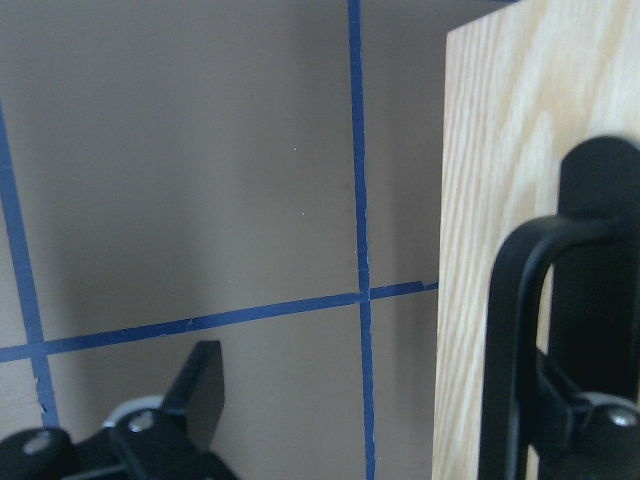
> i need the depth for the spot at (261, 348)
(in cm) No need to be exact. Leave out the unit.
36
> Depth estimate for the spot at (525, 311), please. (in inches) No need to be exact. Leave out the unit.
5
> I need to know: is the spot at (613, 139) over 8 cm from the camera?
yep
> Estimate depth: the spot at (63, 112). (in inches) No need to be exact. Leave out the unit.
12
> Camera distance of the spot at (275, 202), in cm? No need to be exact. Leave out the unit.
35
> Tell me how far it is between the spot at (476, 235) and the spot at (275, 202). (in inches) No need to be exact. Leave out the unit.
7
